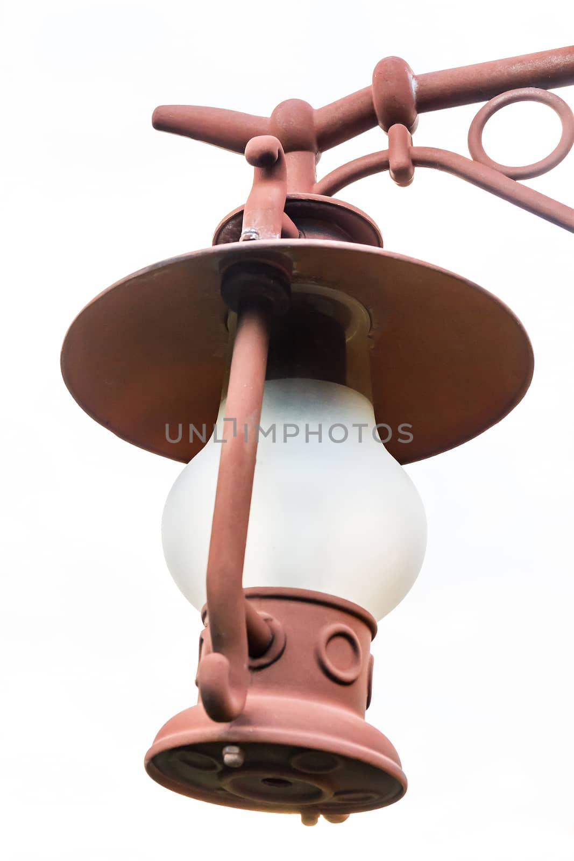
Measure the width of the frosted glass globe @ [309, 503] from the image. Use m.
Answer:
0.257
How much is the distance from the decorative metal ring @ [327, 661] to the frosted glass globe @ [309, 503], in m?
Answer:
0.158
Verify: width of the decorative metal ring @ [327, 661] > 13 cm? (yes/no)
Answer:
No.
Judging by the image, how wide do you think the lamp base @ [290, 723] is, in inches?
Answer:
9.5
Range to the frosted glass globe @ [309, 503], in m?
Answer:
1.588
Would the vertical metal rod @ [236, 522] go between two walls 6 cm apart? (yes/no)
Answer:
Yes.
